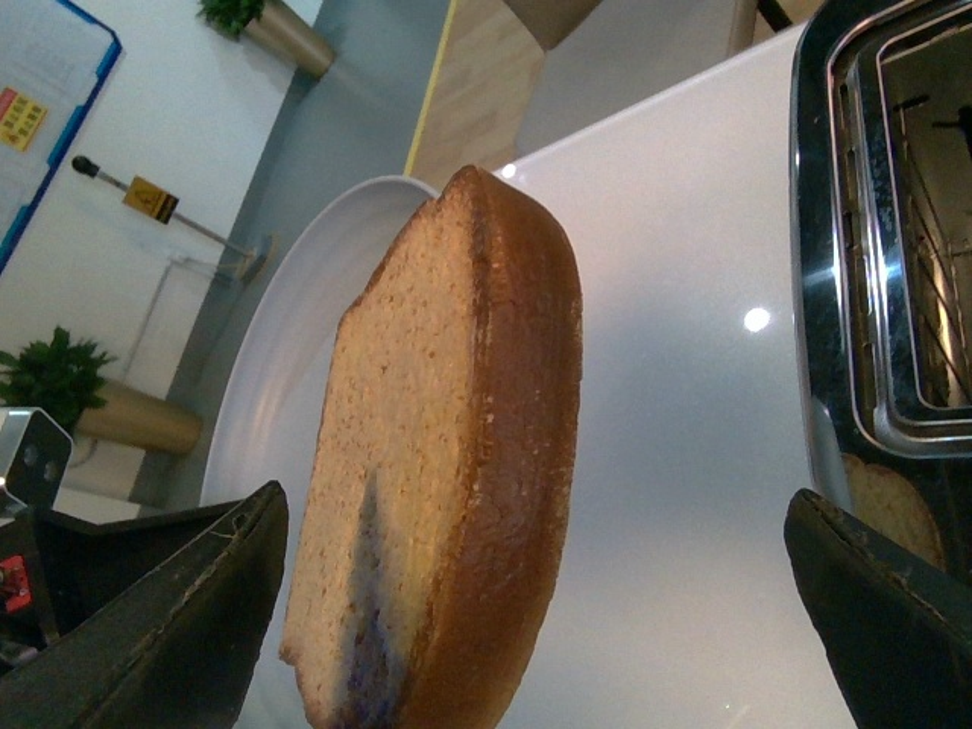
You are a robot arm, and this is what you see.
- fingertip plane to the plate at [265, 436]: 15.6 cm
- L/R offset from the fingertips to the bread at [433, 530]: left: 1.5 cm
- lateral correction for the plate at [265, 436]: left
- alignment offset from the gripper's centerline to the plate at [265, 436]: left: 11.3 cm, down: 10.0 cm
